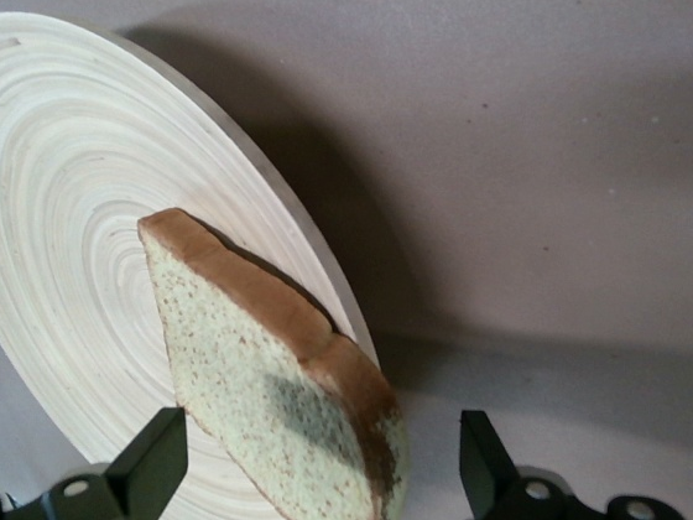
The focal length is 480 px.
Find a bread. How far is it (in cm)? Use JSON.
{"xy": [295, 400], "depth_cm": 15.8}
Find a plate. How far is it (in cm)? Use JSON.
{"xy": [86, 136], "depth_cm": 21.6}
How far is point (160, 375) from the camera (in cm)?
28.7
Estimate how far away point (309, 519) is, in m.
0.186
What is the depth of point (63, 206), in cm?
25.8
